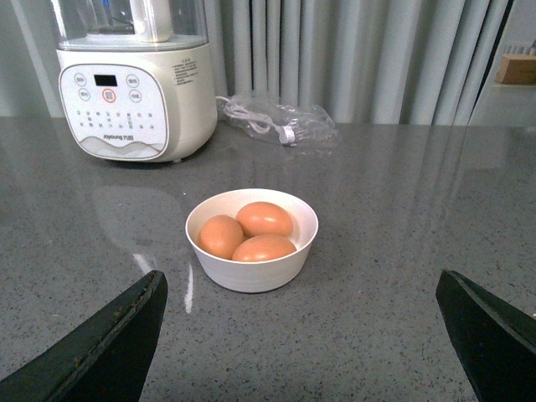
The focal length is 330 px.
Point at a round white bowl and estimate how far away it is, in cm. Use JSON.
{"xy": [266, 275], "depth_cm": 27.0}
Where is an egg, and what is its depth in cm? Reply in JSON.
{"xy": [220, 236], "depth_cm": 29.4}
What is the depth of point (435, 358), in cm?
23.6
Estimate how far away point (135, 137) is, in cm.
46.6
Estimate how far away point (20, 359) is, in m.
0.235
